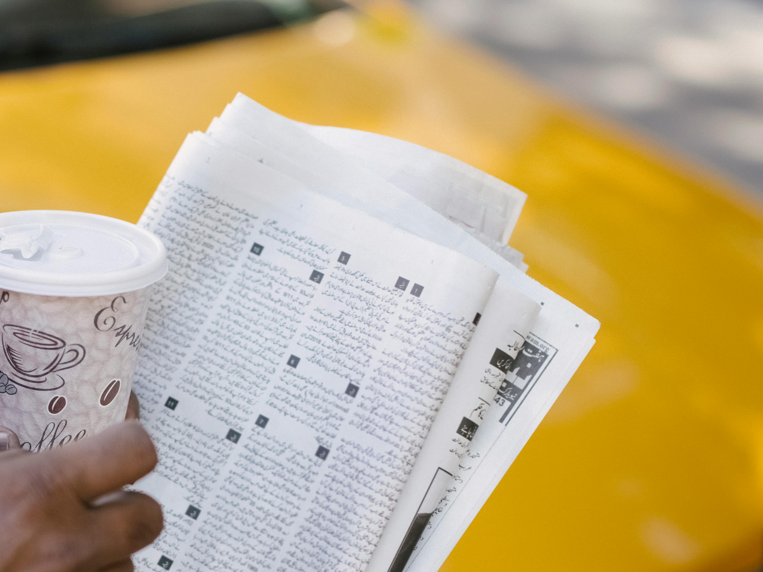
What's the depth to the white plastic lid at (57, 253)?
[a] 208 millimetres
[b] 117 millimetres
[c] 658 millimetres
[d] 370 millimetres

c

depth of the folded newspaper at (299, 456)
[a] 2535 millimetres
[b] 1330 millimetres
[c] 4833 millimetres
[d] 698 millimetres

d

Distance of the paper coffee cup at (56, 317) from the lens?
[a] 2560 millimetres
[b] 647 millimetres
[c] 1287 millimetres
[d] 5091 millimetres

b

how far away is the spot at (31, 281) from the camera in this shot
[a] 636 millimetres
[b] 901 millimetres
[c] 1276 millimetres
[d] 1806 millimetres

a

